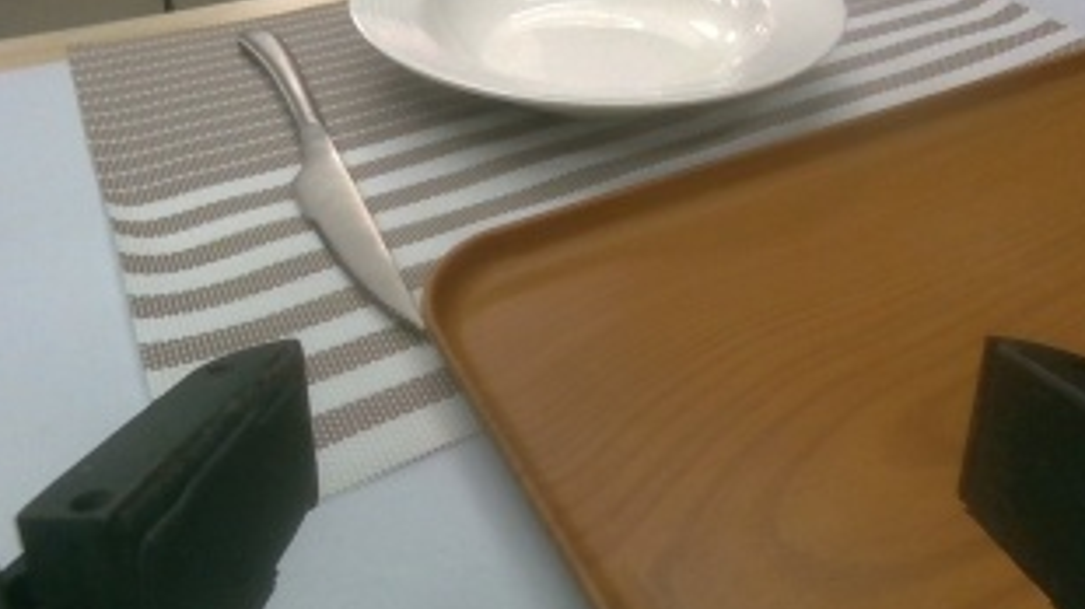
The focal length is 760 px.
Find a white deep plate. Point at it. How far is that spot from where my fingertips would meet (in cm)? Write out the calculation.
Where the fingertips would meet: at (628, 376), depth: about 11.4 cm
White deep plate: at (575, 12), depth: about 37.5 cm
Ahead = object depth - fingertip depth = 37.5 - 11.4 = 26.1 cm
Right of the fingertips: about -0.4 cm
Down from the fingertips: about -16.3 cm
Straight-line distance = sqrt(ahead^2 + right^2 + down^2) = sqrt(26.1^2 + (-0.4)^2 + (-16.3)^2) = 30.8 cm
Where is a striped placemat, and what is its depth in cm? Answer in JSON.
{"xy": [467, 162], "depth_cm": 29.0}
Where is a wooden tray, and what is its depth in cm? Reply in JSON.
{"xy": [708, 334], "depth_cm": 22.0}
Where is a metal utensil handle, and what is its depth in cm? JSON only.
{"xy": [257, 40], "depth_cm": 35.1}
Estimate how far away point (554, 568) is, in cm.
17.2
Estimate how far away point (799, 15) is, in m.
0.322
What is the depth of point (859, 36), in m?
0.378
